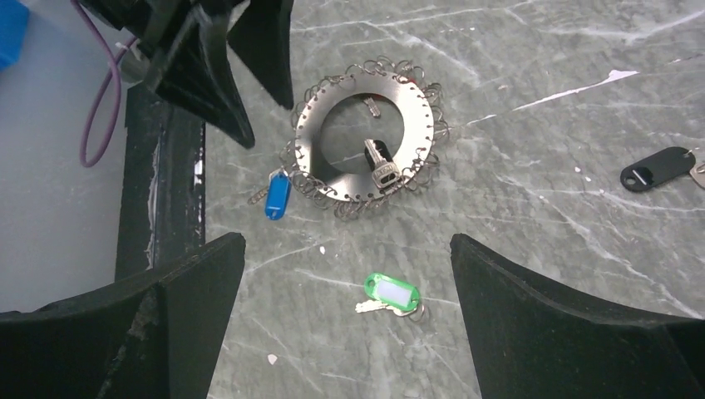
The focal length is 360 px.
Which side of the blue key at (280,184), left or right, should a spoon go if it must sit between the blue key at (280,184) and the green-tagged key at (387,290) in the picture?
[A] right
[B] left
[A]
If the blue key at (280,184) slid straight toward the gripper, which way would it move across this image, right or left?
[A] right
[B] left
[A]
